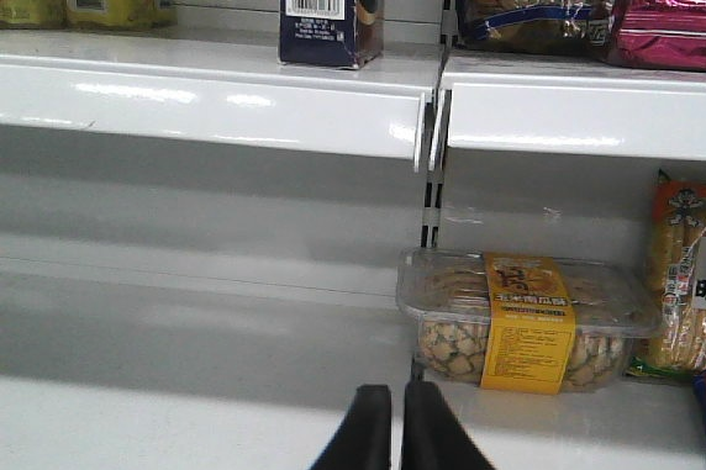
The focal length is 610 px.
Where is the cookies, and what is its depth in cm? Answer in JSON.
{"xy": [330, 30], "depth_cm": 31.8}
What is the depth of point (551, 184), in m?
0.641
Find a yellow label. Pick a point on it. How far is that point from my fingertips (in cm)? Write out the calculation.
Where the fingertips would meet: pixel (394, 429), depth ≈ 12.0 cm
Yellow label: pixel (525, 321), depth ≈ 52.7 cm
Ahead = object depth - fingertip depth = 52.7 - 12.0 = 40.7 cm
Right of the fingertips ≈ 11.3 cm
Down from the fingertips ≈ 0.8 cm
Distance = √(ahead² + right² + down²) = √(40.7² + 11.3² + 0.8²) = 42.2 cm
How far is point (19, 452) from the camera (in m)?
0.481
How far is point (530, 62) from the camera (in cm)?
39.7
